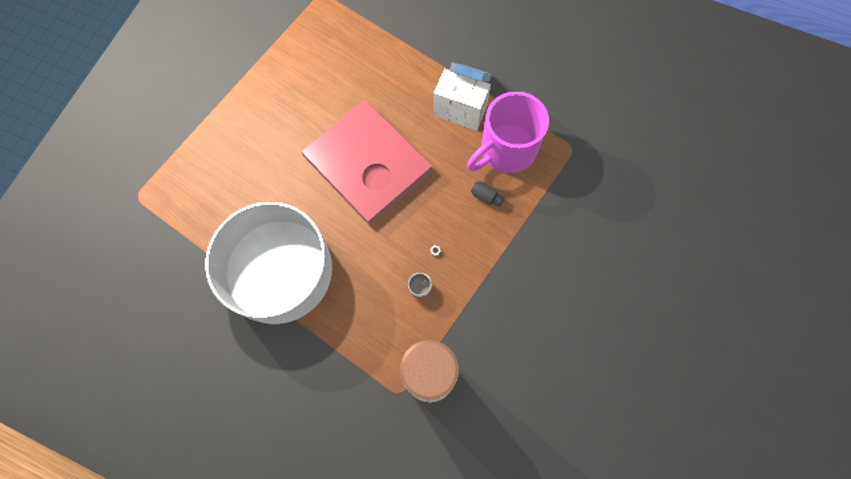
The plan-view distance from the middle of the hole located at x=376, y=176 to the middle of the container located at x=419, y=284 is 6.6 inches.
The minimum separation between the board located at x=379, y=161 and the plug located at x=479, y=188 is 2.6 inches.
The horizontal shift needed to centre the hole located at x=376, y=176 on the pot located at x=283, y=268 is 7.4 inches.
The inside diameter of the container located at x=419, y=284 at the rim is 1.1 inches.
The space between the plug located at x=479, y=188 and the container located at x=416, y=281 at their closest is 5.3 inches.
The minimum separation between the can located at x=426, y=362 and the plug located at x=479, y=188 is 8.6 inches.
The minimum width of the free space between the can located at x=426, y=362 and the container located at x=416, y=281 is 2.8 inches.
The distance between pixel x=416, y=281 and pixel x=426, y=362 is 6.7 inches.
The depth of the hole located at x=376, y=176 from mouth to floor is 0.3 inches.
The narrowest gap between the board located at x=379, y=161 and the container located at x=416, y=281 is 3.9 inches.
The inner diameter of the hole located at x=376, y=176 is 1.6 inches.
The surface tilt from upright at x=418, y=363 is 90°.
